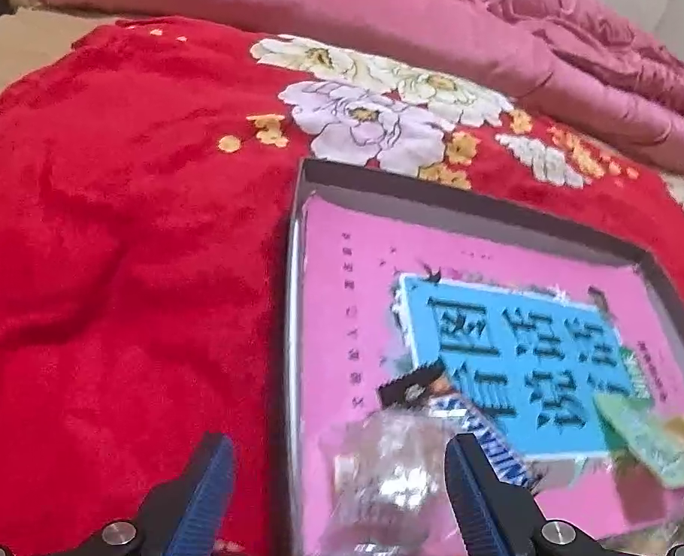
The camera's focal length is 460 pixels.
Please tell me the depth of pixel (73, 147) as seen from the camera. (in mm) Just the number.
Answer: 265
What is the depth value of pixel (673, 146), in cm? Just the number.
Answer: 72.2
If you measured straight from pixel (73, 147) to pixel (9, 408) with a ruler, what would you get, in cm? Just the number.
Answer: 19.1
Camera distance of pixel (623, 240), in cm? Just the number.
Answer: 33.3
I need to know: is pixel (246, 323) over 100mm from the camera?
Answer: yes
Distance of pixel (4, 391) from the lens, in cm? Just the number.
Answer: 14.6
